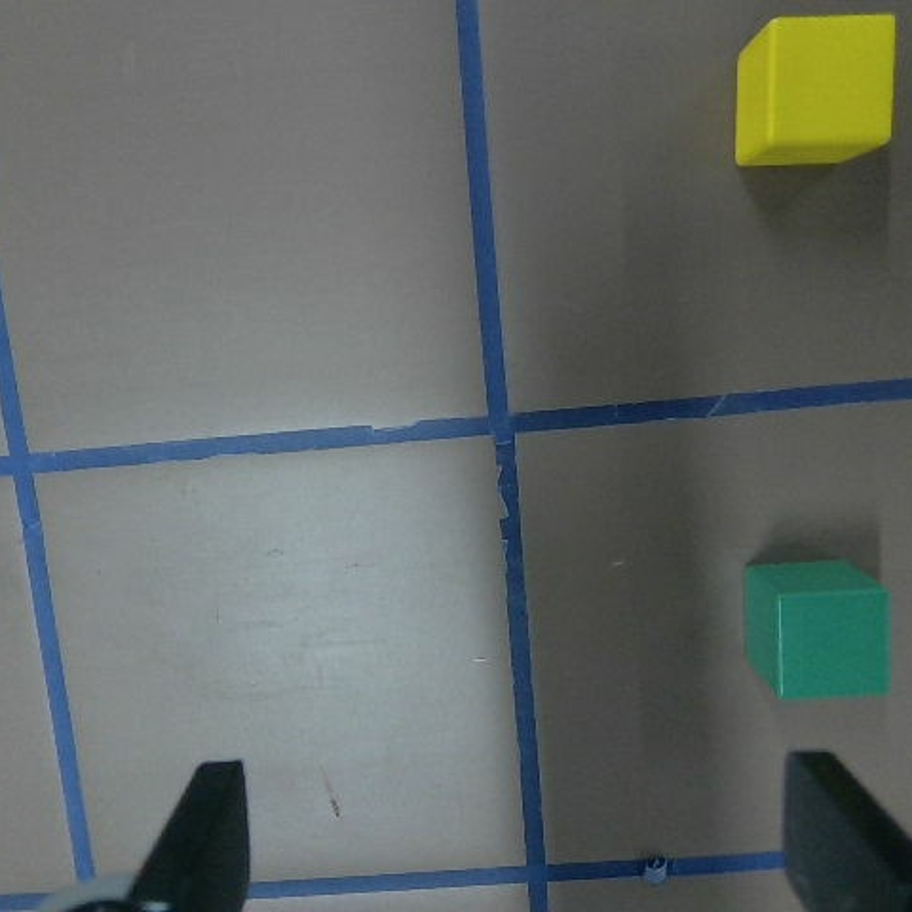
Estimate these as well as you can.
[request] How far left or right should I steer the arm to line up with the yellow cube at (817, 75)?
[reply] 13.7 cm to the right
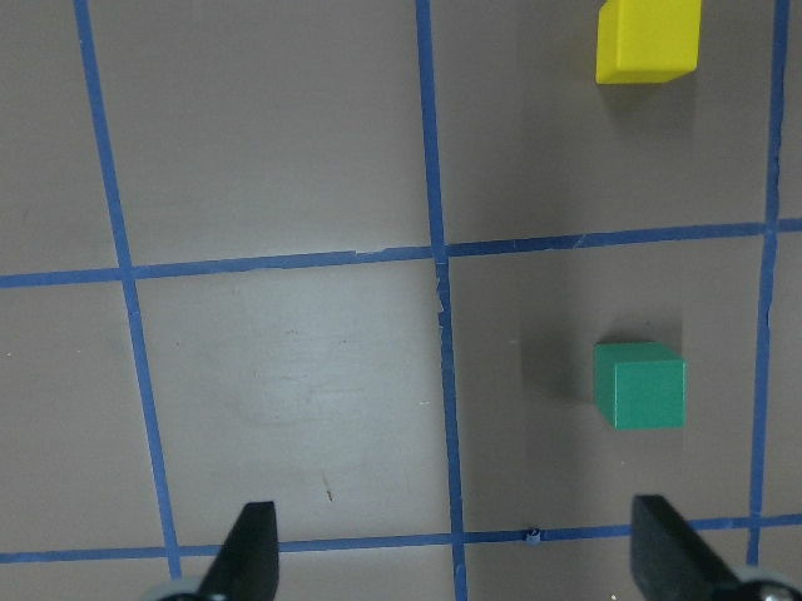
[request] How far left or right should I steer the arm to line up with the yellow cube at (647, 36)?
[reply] 13.5 cm to the right
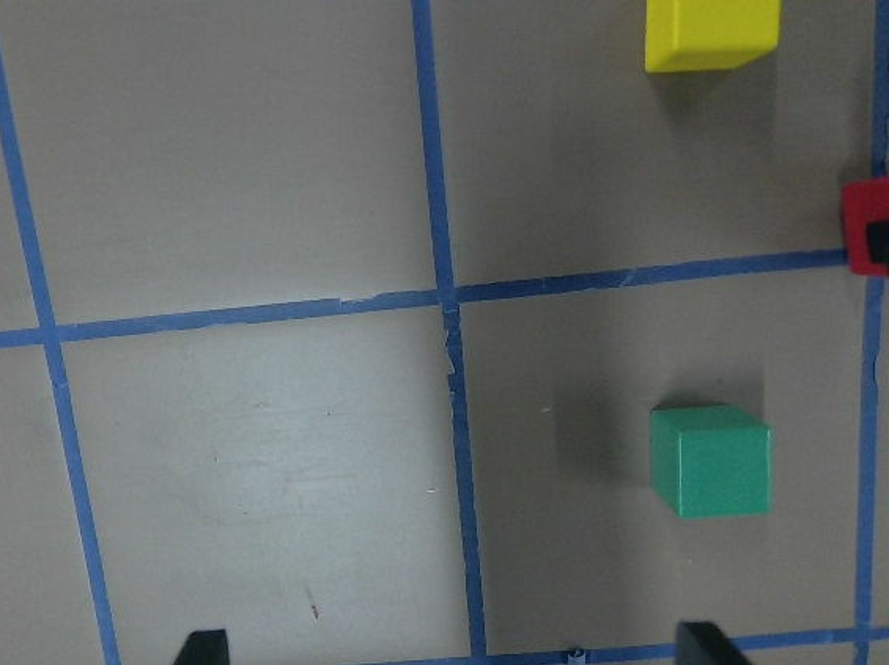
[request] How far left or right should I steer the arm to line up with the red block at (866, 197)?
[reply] 23.2 cm to the right
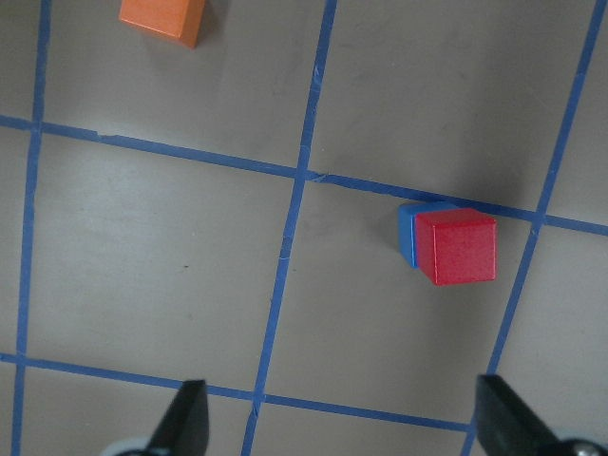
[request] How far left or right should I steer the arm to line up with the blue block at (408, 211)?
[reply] 8.1 cm to the right
